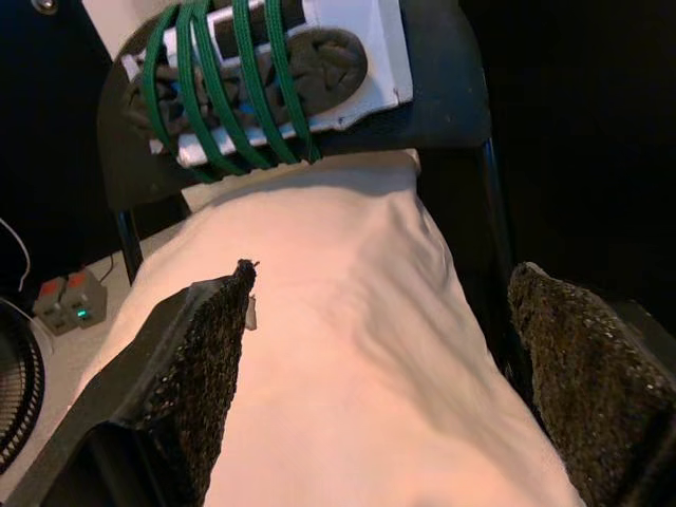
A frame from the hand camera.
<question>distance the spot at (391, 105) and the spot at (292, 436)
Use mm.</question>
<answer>279 mm</answer>
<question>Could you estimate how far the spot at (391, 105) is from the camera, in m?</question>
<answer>0.371 m</answer>
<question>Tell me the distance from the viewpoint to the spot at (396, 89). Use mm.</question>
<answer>368 mm</answer>
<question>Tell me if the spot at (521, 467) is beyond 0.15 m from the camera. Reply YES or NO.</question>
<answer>YES</answer>
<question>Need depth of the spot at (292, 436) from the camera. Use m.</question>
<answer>0.212 m</answer>
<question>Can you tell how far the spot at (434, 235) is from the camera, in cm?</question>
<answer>40.4 cm</answer>
